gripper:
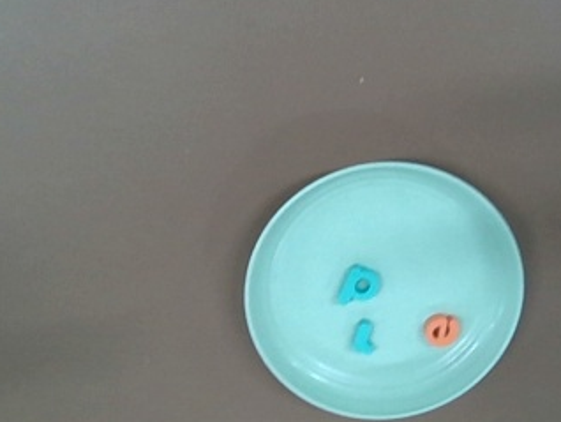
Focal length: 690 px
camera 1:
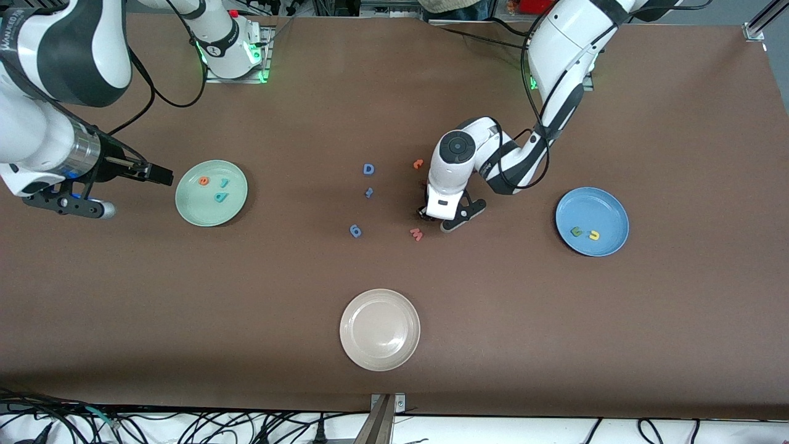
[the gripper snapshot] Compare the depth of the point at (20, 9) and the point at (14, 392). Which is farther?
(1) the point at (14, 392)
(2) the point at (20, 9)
(1)
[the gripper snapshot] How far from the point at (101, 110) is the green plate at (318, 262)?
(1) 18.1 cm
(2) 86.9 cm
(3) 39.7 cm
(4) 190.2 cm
(1)
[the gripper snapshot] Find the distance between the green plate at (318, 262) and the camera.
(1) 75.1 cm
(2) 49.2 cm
(2)
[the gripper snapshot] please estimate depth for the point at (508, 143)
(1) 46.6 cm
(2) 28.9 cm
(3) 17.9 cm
(1)
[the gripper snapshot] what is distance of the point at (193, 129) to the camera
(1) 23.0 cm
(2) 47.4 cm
(2)
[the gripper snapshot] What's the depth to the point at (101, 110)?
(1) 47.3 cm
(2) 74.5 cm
(1)
